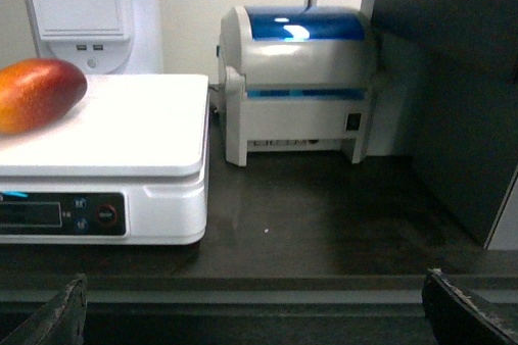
Operator: How far apart sideways are the gripper tips and the mango, and in what direction?
Robot: Estimate: 6.6 inches to the left.
Operator: How far apart sideways are the gripper tips and the scale, and in what direction?
Robot: Estimate: 6.3 inches to the left.
Operator: How much more forward travel do the fingers need to be level with the mango?
Robot: I'd say 10.5 inches.
Operator: How much more must the gripper move forward for its fingers to be level with the scale?
Robot: 8.1 inches in the pointing direction.
